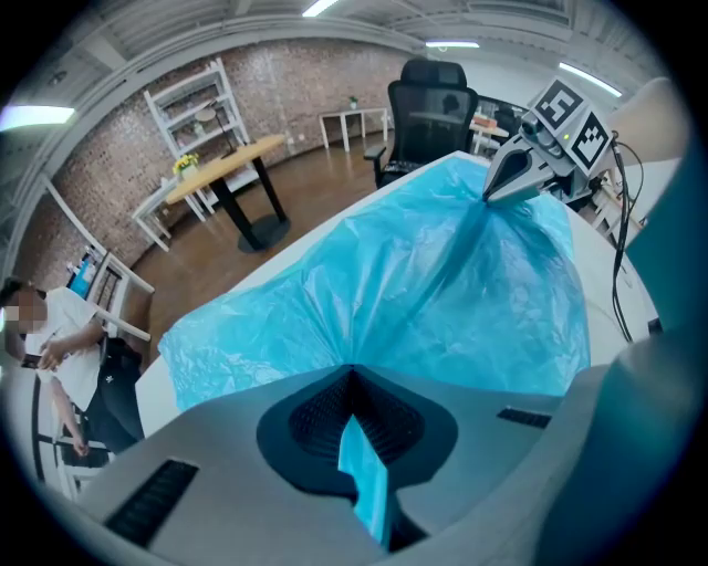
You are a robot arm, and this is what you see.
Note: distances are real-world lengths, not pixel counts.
Q1. Next, the distance between the spot at (305, 178) and the spot at (449, 242).
A1. 2.522 m

Q2. Let me know the depth of the wooden table located at (220, 166).
A2. 0.747 m

Q3. Let me know the depth of the spot at (343, 157).
A3. 2.491 m

